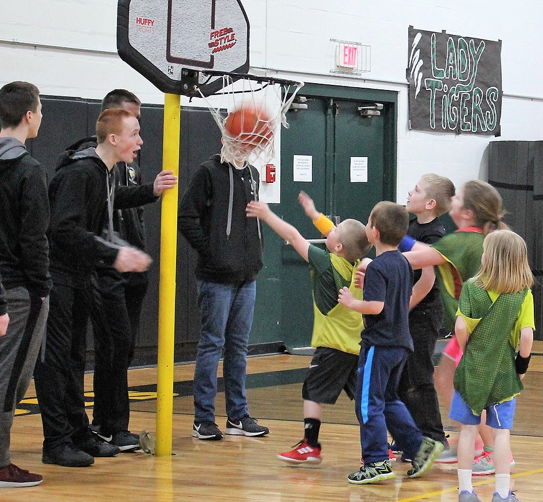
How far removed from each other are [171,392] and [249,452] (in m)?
0.53

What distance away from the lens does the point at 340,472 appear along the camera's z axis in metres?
8.77

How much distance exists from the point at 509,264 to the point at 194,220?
10.3 ft

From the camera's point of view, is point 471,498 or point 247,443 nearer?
point 471,498

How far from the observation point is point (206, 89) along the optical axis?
9902 mm

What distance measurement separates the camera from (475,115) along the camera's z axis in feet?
69.2

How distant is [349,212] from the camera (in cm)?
1902

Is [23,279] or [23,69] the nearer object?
[23,279]

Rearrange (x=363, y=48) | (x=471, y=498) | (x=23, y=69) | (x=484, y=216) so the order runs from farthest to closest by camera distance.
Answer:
1. (x=363, y=48)
2. (x=23, y=69)
3. (x=484, y=216)
4. (x=471, y=498)

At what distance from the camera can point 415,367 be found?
30.2 ft

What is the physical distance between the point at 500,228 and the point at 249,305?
2.27 meters

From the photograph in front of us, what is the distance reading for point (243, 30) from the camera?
10.4m

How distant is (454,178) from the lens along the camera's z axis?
20.6 metres

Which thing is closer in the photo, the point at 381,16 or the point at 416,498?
the point at 416,498

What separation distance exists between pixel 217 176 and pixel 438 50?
10.3 meters

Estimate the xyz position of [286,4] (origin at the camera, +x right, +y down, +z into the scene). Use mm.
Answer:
(146, -2407, 17764)

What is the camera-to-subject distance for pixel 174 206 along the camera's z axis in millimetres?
9481

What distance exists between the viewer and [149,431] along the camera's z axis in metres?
10.5

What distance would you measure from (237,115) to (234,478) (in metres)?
2.46

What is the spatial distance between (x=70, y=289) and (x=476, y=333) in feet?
7.48

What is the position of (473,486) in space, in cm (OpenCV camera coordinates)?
(92, 107, 824)

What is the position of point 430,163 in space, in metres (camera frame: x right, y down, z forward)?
(1.77, -0.98, 20.21)

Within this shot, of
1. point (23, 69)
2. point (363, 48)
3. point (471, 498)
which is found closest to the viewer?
point (471, 498)
